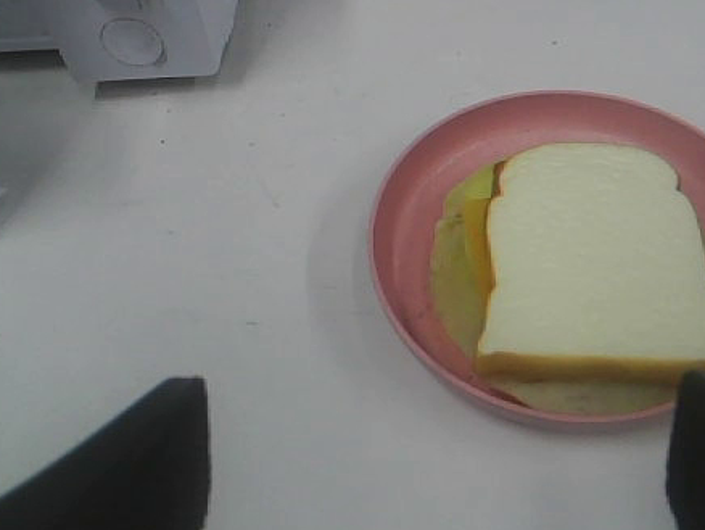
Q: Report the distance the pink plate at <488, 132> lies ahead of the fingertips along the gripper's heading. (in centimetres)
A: 36.0 centimetres
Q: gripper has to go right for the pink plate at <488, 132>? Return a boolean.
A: true
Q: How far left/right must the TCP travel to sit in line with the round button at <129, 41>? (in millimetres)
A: 179 millimetres to the left
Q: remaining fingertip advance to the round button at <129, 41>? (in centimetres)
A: 40.0 centimetres
